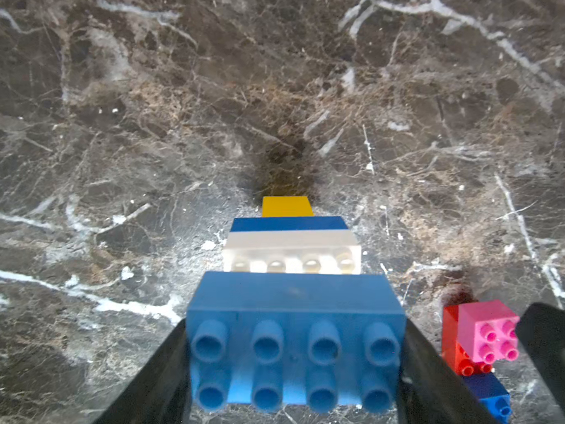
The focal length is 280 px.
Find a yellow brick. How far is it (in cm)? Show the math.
Location: (277, 205)
Edge pixels: (262, 207), (310, 206)
Span in the image = √((310 - 262)² + (207 - 206)²) = 48 px
True span ≈ 3.1 cm
Distance = focal length · true span / span in the image = 280 · 3.1 / 48 = 18.1 cm
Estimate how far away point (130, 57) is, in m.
0.174
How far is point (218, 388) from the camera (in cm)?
7.8
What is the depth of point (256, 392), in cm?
7.9
